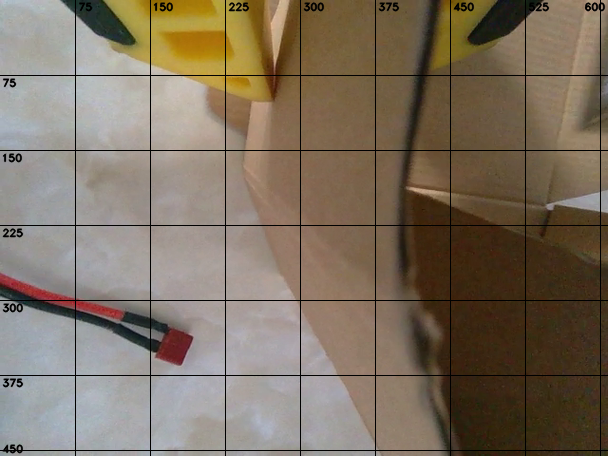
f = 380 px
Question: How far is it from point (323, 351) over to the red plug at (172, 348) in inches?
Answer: ~3 inches

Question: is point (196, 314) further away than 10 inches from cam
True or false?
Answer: false

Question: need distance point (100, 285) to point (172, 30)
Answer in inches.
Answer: ~5 inches

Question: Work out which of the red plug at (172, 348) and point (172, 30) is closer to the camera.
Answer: point (172, 30)

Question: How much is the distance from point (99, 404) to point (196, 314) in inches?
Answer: ~2 inches

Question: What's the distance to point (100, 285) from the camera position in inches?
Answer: ~6 inches

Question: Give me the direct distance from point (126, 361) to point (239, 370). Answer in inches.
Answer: ~2 inches

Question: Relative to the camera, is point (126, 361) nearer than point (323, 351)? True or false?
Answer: true

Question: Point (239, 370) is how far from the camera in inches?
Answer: ~7 inches

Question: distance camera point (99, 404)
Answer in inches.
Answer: ~6 inches

